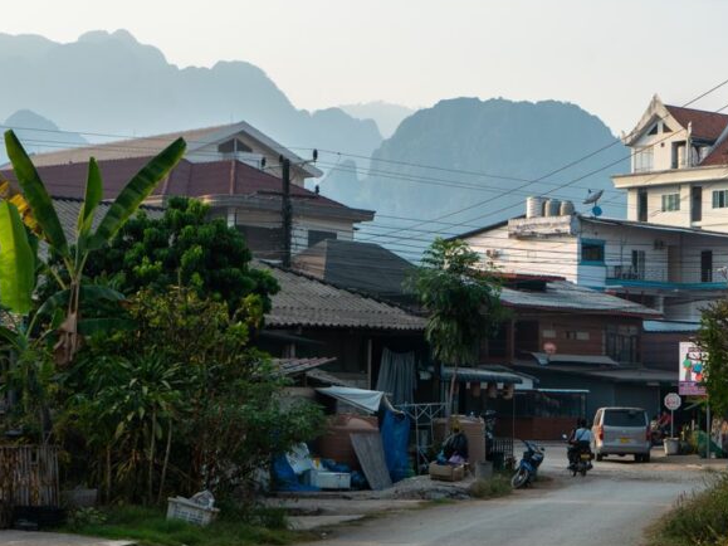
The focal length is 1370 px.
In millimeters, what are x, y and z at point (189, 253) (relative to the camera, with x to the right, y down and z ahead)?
(-3898, -439, 30765)

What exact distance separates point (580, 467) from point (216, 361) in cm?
2064

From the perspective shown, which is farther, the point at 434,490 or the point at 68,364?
the point at 434,490

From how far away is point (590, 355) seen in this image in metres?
66.5

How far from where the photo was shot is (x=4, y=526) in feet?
64.7

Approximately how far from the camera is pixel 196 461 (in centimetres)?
2205

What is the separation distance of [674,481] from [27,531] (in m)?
24.7

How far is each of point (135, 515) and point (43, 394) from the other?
2.28 m

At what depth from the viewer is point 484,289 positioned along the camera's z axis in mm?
40831

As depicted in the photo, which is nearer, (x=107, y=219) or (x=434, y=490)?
(x=107, y=219)

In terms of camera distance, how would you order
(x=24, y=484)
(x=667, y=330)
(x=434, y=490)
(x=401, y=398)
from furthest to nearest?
(x=667, y=330) > (x=401, y=398) > (x=434, y=490) > (x=24, y=484)

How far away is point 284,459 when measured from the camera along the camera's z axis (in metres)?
30.5

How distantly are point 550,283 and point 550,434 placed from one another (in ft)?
41.3

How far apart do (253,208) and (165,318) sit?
54.7 m

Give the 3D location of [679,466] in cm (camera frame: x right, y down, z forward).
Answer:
(1109, 679, 4796)

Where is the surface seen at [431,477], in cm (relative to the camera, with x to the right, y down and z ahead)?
(174, 521, 3505)

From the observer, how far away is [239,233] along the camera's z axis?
107 feet

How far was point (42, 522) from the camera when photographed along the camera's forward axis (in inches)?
777

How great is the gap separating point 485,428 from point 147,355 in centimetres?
1879

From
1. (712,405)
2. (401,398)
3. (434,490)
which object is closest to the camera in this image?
(712,405)

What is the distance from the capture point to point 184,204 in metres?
32.6

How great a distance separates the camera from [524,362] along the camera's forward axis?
64.7 m

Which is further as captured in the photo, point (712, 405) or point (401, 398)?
point (401, 398)
